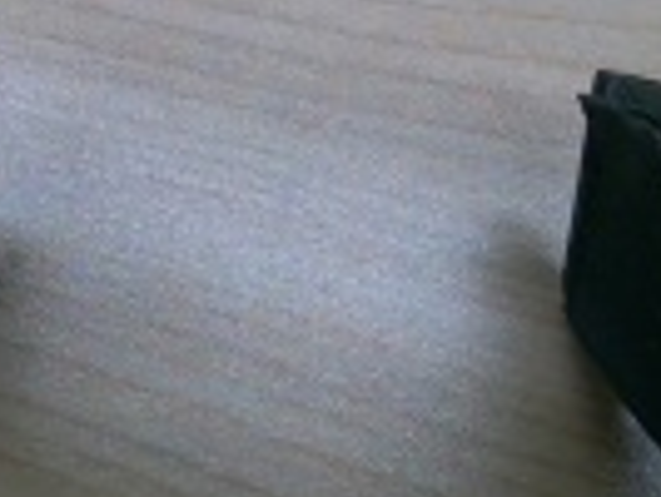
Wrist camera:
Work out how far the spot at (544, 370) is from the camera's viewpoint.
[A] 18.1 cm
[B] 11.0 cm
B
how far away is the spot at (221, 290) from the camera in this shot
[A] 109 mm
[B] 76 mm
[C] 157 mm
A
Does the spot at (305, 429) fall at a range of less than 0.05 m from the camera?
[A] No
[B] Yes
A
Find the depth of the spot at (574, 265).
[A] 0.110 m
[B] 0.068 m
A
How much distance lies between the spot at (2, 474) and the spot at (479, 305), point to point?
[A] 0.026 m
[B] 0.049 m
B
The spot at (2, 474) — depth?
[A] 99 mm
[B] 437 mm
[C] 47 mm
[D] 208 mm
A
